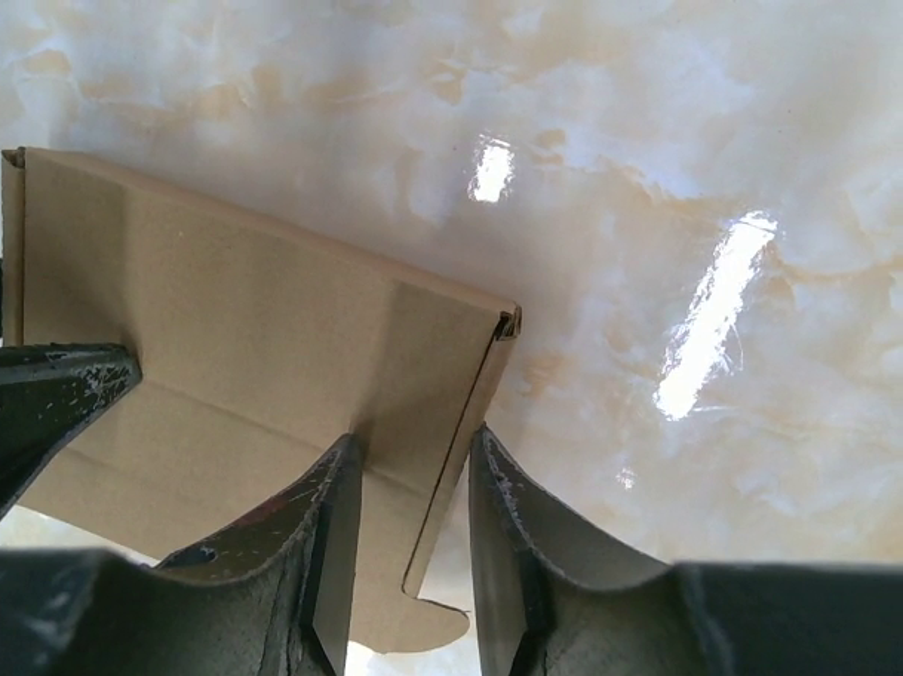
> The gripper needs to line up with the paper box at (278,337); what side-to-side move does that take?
left 34 mm
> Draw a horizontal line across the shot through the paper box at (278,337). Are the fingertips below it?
yes
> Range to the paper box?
~144 mm
